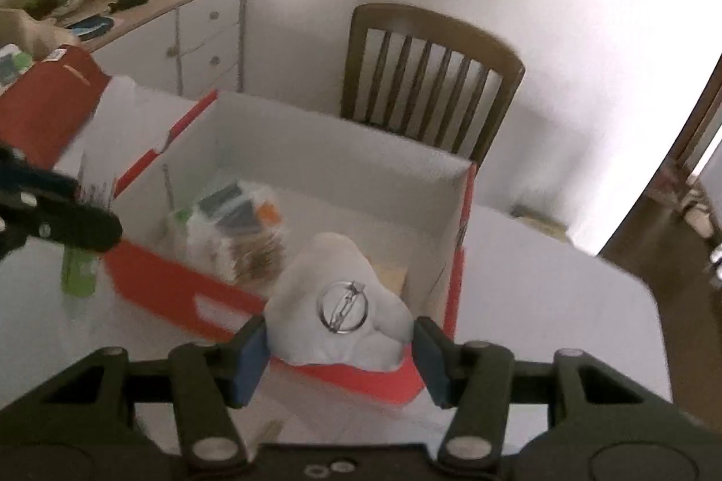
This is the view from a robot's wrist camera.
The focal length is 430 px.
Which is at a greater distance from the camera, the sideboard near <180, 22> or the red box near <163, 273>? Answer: the sideboard
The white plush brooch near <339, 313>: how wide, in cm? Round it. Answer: 5 cm
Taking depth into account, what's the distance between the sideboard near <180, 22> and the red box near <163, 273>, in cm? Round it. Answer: 81 cm
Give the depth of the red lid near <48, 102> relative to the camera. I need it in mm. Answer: 475 mm
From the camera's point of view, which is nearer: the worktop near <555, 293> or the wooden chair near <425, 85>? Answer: the worktop
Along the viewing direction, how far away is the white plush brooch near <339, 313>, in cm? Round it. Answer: 14 cm
